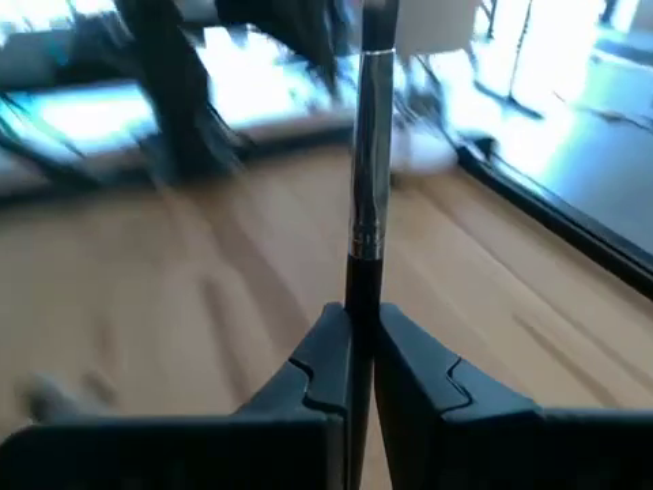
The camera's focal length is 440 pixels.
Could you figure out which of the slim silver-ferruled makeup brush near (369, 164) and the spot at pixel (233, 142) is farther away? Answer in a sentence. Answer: The spot at pixel (233, 142) is farther.
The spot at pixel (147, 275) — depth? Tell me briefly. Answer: Close to 47.5 centimetres.
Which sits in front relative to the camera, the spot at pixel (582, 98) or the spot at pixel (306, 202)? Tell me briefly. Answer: Looks like the spot at pixel (306, 202).
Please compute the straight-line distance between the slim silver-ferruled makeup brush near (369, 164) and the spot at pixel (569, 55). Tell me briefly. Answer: approx 447.7 centimetres
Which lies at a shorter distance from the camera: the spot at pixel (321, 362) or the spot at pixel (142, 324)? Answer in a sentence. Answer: The spot at pixel (321, 362) sits closer.
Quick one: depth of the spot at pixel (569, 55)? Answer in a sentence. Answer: The spot at pixel (569, 55) sits about 373.3 centimetres away.
